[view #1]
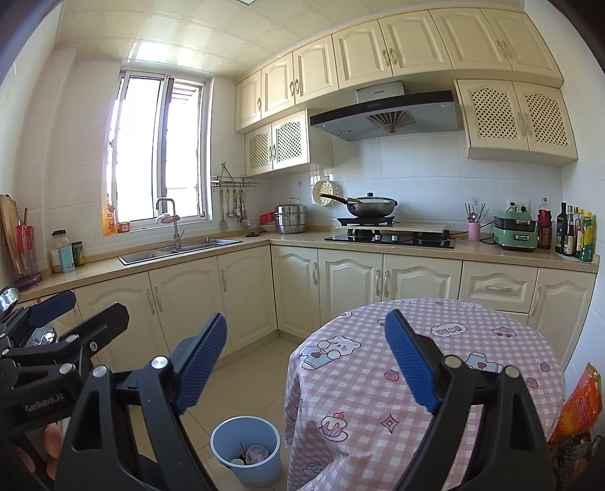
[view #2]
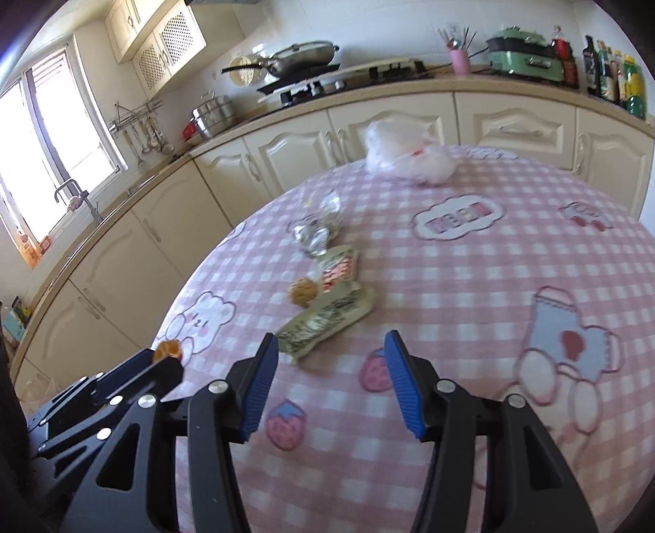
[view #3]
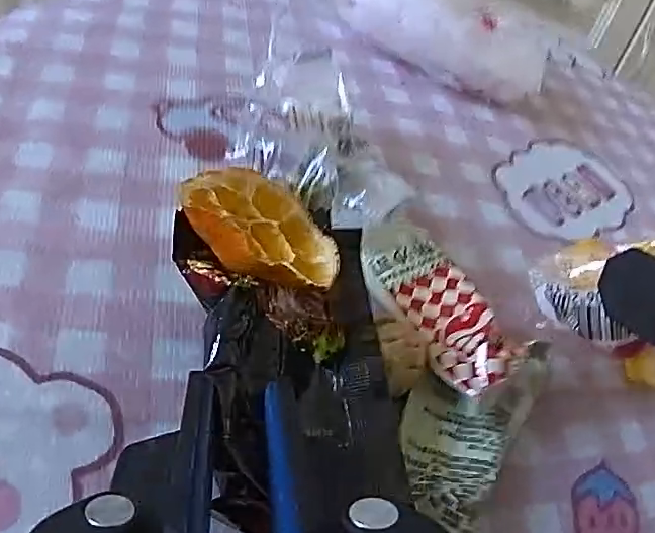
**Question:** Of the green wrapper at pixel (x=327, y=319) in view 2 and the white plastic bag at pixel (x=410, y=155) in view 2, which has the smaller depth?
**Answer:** the green wrapper

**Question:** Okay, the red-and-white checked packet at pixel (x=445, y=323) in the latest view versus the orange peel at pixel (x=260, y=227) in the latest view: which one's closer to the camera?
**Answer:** the orange peel

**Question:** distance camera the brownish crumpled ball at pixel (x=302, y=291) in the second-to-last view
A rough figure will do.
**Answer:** about 0.2 metres

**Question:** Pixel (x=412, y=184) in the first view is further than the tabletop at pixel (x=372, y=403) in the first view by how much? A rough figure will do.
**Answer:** about 1.2 metres

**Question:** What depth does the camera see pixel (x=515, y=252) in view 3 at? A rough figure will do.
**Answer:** about 0.2 metres

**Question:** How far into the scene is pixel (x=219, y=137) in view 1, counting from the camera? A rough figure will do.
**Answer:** about 1.8 metres

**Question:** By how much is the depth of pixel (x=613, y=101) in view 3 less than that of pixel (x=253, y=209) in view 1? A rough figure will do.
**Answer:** 1.8 metres

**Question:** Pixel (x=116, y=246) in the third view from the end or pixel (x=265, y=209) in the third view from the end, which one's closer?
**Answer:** pixel (x=116, y=246) in the third view from the end

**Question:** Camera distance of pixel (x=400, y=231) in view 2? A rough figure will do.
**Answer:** about 0.2 metres

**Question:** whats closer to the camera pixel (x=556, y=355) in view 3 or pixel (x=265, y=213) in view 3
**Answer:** pixel (x=265, y=213) in view 3

